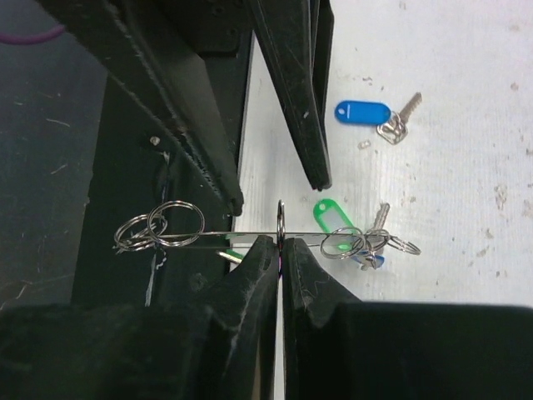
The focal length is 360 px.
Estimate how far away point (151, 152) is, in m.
0.330
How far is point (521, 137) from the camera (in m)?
0.313
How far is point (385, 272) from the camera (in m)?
0.302
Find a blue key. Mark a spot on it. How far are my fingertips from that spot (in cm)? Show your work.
Where the fingertips would meet: pixel (279, 243), depth ≈ 14.9 cm
Blue key: pixel (364, 112), depth ≈ 32.1 cm
Forward = object depth − fingertip depth = 32.1 − 14.9 = 17.2 cm
Right of the fingertips ≈ 7.1 cm
Down from the fingertips ≈ -9.5 cm
Straight-line distance = √(forward² + right² + down²) = √(17.2² + 7.1² + (-9.5)²) = 20.9 cm
